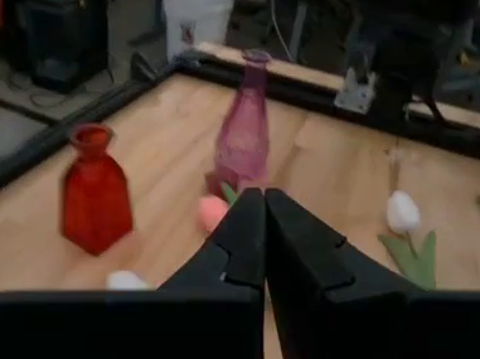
**Question:** Planning a pinch grasp: is the white tulip at pixel (401, 208) narrower than the 70 mm finger gap? (Y/N)
**Answer:** Y.

**Question:** How long do you think the white tulip at pixel (401, 208) is?
**Answer:** Roughly 47 mm.

**Question:** Depth reading at the white tulip at pixel (401, 208)?
**Answer:** Roughly 446 mm.

